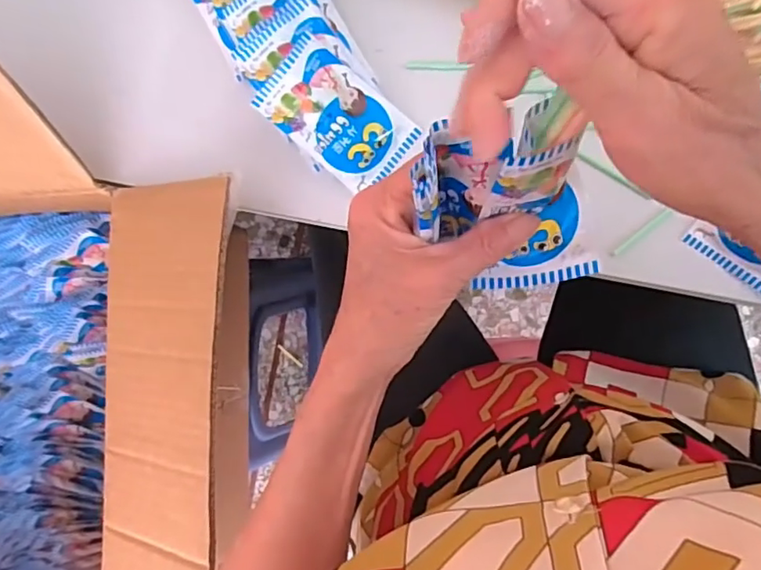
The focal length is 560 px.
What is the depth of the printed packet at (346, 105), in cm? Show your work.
Edges: (279, 66), (398, 168)
Actual span: about 10.9 cm
Apparent span = sqrt((398 - 279)^2 + (168 - 66)^2) = 157 px
Distance = focal length * actual span / apparent span = 560 * 10.9 / 157 = 38.9 cm
